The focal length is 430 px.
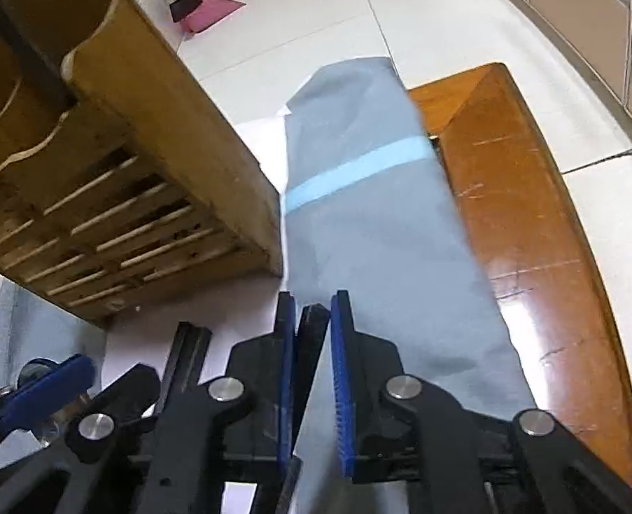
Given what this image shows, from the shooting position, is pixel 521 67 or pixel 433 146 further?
pixel 521 67

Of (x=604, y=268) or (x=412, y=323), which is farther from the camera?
(x=604, y=268)

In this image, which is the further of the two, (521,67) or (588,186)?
(521,67)

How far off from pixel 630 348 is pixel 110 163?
61.2cm

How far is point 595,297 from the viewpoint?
0.473 ft

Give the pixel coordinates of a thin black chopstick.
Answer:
(280,511)

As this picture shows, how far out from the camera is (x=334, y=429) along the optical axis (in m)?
0.158

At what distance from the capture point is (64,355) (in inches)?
10.20

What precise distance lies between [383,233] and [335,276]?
0.093 feet

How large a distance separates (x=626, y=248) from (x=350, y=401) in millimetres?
633

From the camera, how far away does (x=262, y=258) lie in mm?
200

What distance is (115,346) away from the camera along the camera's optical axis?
0.784 ft

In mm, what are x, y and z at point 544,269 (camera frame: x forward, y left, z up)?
(158, -92, -7)

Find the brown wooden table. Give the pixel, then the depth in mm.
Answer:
[518, 189], 181 mm

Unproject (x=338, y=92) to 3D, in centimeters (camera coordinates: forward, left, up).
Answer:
(24.9, -1.4, 9.9)

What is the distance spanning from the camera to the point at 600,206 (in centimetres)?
57.1

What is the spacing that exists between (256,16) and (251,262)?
1523 millimetres

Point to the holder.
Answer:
(155, 132)

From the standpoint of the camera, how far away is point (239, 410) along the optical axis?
8.0cm

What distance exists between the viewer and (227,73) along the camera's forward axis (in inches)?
49.38
